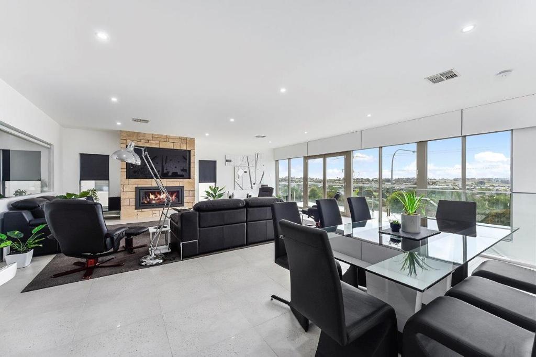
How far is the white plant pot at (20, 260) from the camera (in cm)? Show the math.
Opposite edges: (5, 261), (32, 256)
Actual span ≈ 37.8 cm
Span in the image = √((32 − 5)² + (261 − 256)²) = 27 px
Focal length ≈ 230 px
Depth = focal length × actual span / span in the image = 230 × 37.8 / 27 = 322.0 cm
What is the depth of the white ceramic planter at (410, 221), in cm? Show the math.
Opposite edges: (414, 213), (414, 233)
Actual span ≈ 19.8 cm
Span in the image = 233 − 213 = 20 px
Depth = focal length × actual span / span in the image = 230 × 19.8 / 20 = 227.7 cm
